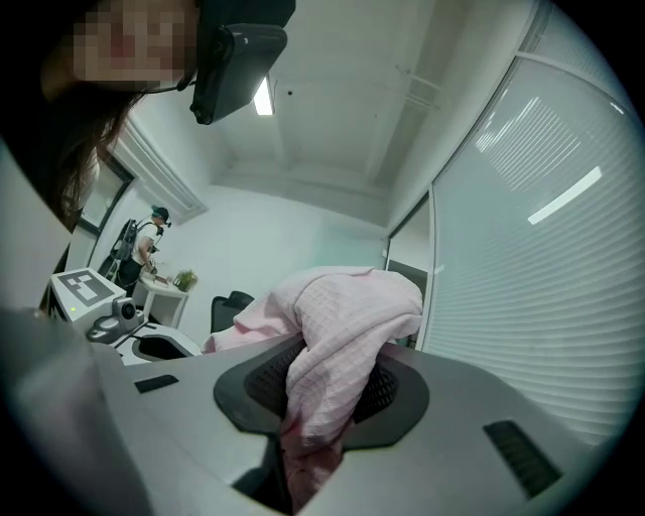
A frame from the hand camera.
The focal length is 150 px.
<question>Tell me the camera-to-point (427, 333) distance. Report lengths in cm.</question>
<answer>64 centimetres.</answer>
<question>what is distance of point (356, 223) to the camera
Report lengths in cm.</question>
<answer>193 centimetres.</answer>
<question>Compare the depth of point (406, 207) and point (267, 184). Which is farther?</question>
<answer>Point (267, 184).</answer>
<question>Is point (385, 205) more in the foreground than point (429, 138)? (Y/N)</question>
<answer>N.</answer>
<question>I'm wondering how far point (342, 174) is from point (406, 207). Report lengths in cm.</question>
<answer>133 centimetres.</answer>
